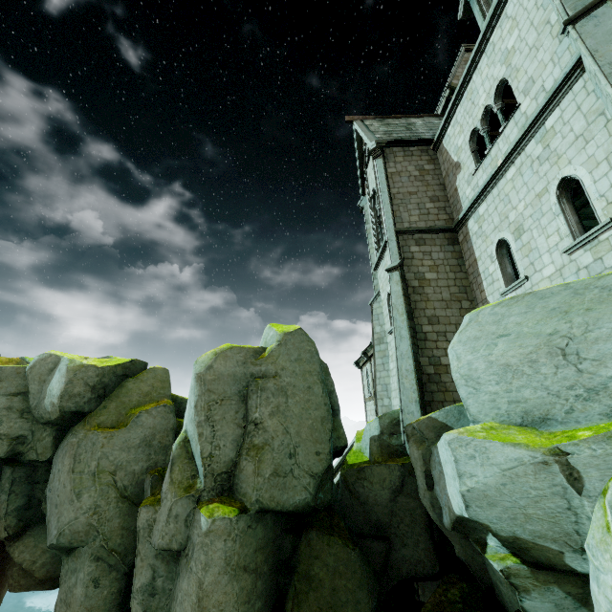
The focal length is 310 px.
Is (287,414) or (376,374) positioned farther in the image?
(376,374)

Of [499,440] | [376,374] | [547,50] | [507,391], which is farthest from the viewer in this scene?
[376,374]

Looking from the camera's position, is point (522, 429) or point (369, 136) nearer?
point (522, 429)

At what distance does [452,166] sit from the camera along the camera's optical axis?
1490 cm

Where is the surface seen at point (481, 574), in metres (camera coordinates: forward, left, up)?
(7.39, -4.24, -6.48)

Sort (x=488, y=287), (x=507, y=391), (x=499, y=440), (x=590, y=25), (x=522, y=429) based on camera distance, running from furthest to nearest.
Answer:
(x=488, y=287), (x=590, y=25), (x=507, y=391), (x=522, y=429), (x=499, y=440)

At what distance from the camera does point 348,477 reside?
442 inches

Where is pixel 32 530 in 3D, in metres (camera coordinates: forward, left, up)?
(9.63, 8.62, -7.06)

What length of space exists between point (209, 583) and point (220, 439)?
113 inches

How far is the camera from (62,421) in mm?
9047

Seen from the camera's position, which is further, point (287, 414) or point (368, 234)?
point (368, 234)

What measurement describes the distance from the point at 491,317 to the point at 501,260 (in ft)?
17.4

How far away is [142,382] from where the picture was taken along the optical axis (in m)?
10.9

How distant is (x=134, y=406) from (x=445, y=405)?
11.1 metres

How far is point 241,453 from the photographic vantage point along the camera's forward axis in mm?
8078

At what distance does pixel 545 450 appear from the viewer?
5113 mm

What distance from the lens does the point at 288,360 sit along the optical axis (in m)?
9.69

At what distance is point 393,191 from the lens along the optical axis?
51.4 feet

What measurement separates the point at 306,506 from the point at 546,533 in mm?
5222

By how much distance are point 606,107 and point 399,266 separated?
767 centimetres

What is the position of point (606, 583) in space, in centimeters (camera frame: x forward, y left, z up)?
(187, -184, -170)

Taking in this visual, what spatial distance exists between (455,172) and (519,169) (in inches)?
182

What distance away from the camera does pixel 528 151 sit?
9945mm
